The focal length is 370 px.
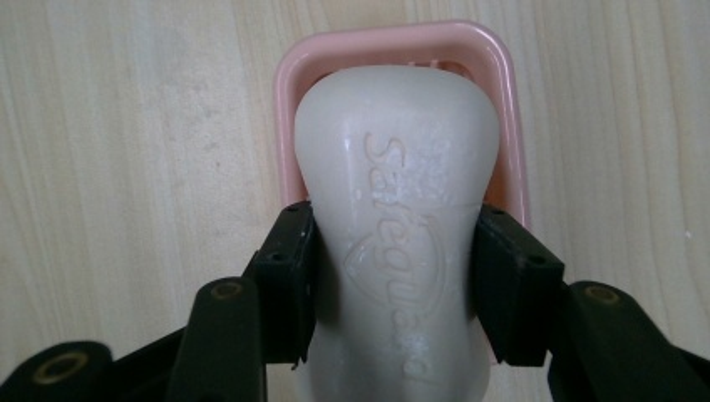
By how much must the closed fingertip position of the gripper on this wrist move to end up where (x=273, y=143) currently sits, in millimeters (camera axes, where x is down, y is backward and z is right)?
(-32, -48, -44)

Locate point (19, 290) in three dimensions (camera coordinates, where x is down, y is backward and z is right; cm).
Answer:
(4.1, -16.3, -15.1)

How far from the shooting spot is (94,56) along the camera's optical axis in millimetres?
162

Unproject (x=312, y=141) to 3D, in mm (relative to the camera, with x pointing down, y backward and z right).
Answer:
(-12, -75, -9)

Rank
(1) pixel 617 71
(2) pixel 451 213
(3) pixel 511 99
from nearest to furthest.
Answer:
(2) pixel 451 213, (3) pixel 511 99, (1) pixel 617 71

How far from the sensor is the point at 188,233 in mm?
162

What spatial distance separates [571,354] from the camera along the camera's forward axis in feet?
0.200

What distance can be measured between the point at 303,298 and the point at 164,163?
12.2 centimetres

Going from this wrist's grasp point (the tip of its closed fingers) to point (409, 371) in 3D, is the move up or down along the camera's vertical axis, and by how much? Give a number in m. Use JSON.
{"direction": "down", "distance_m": 0.026}

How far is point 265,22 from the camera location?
160 millimetres

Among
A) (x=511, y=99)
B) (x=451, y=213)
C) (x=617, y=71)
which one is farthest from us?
(x=617, y=71)

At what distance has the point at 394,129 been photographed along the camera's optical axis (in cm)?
6.9

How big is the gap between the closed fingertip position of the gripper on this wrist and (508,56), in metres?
0.075

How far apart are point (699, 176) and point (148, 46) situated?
25.0cm

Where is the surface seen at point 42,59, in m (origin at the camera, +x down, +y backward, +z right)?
(-0.063, -0.162, -0.140)

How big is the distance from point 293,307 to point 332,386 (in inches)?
0.77

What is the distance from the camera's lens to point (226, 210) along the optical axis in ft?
0.529

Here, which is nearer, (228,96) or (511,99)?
(511,99)

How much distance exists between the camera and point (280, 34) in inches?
6.29

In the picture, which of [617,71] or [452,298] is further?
[617,71]

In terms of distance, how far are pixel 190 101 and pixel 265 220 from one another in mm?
63

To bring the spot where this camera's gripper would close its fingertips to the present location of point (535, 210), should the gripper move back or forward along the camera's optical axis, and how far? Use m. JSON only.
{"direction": "forward", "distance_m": 0.048}

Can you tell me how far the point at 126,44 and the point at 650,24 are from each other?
23.0cm

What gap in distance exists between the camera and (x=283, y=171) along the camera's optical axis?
128 millimetres

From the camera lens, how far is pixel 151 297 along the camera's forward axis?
0.162 metres

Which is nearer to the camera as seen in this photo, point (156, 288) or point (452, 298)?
point (452, 298)
